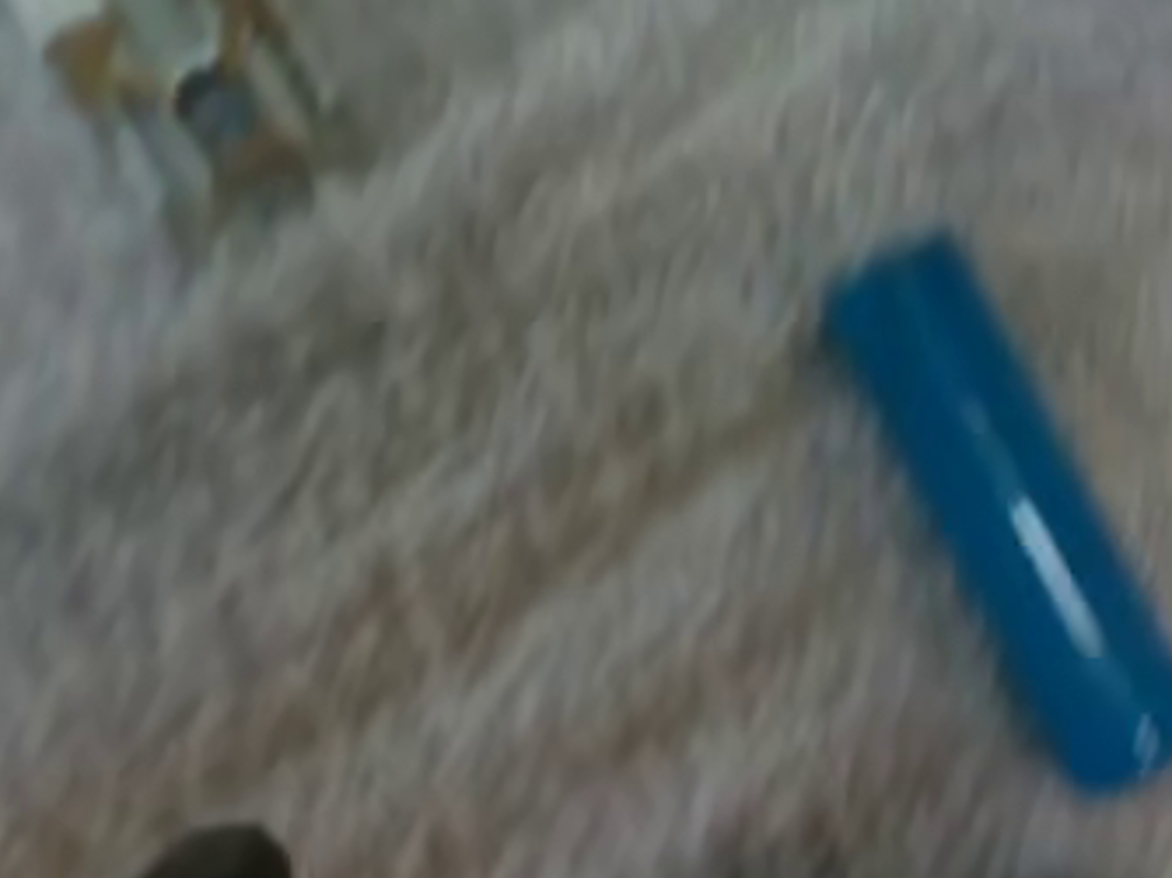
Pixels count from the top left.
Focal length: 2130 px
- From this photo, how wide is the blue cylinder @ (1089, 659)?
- 0.017 m
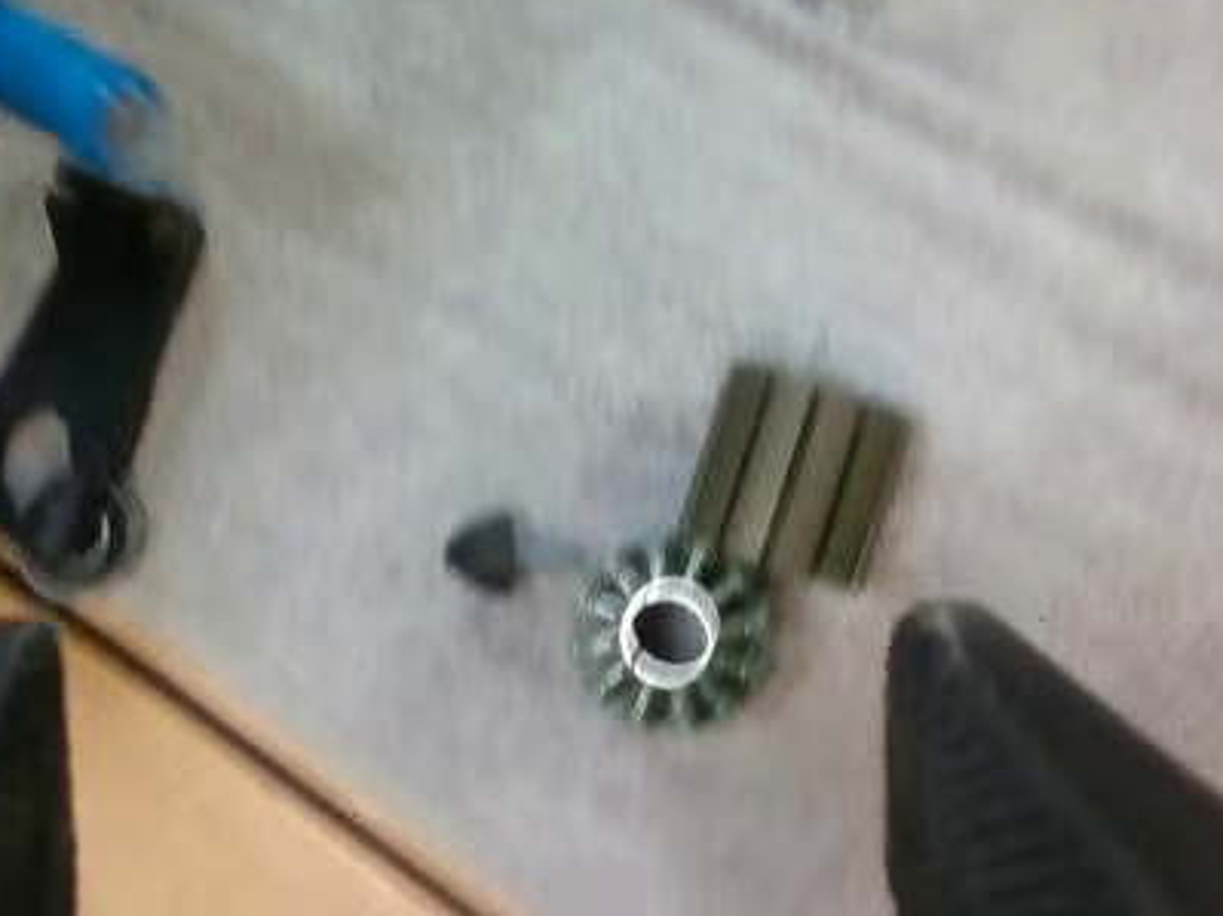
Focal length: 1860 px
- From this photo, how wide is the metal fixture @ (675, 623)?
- 0.040 m
